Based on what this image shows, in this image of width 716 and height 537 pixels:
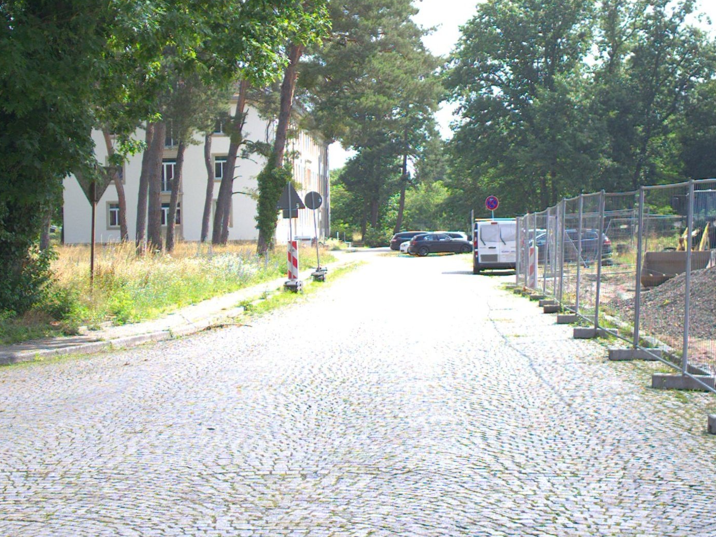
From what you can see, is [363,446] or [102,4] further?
[102,4]

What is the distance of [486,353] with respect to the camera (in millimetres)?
21629

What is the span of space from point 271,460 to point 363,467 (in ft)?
2.34

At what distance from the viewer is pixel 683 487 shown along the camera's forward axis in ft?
35.4

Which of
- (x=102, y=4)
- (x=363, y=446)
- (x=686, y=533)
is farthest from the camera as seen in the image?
(x=102, y=4)

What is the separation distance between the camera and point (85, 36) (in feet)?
84.1

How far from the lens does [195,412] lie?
15.2 m

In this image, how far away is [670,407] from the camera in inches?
614

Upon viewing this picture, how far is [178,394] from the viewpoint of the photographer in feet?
55.9

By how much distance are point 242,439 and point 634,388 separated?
5.44 meters

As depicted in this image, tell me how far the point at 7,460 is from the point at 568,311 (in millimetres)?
19923

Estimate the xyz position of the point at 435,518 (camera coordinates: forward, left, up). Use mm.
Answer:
(9702, -423, -1362)

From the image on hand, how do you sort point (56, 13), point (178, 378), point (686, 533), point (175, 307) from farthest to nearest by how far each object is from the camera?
1. point (175, 307)
2. point (56, 13)
3. point (178, 378)
4. point (686, 533)

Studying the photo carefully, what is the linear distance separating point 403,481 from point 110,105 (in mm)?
16138

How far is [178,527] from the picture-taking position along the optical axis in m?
9.19

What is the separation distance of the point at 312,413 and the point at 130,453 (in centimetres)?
309

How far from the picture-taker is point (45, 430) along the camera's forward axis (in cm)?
1407

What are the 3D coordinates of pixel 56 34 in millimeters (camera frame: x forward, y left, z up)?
(26903, 4612, 3552)

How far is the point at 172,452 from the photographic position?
12327 millimetres

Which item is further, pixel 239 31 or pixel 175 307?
pixel 175 307

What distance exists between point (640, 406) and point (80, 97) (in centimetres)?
1195

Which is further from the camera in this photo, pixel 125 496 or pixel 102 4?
pixel 102 4

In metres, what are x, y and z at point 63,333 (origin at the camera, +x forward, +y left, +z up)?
(26.61, 4.46, -0.98)
